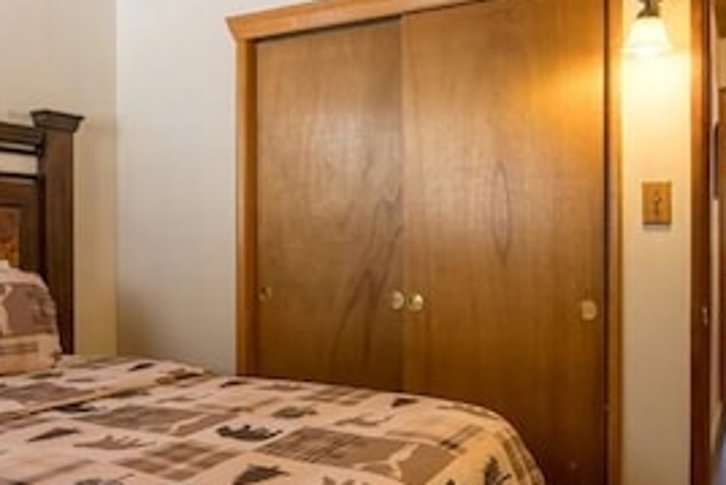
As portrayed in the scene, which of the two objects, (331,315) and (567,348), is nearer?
(567,348)

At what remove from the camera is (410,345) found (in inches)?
108

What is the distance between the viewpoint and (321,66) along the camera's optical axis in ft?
9.92

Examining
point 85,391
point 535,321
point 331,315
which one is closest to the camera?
point 85,391

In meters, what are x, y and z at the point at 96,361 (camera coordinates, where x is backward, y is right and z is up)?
(-2.56, -0.91, -0.41)

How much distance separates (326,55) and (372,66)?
0.77 feet

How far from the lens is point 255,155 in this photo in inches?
126

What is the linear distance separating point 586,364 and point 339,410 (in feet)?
3.19

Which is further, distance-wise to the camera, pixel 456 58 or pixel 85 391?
pixel 456 58

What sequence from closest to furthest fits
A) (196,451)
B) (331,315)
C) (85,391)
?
(196,451), (85,391), (331,315)

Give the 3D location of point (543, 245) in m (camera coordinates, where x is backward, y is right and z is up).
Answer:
(-2.46, 0.64, -0.01)

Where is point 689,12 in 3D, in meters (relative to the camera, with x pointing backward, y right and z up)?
(-2.20, 1.05, 0.74)

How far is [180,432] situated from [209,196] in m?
1.80

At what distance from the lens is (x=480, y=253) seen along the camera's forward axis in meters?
2.58

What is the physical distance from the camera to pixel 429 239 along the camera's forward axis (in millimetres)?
2692

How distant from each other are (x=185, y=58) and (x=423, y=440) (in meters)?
2.40

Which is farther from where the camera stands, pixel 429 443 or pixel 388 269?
pixel 388 269

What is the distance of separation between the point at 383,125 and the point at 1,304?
1.49 metres

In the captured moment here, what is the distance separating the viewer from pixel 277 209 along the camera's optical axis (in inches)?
124

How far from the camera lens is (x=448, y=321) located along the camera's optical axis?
2.66 metres

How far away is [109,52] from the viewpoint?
3560mm

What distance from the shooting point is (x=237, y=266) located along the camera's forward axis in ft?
10.6

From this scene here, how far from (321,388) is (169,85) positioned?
1.90 m
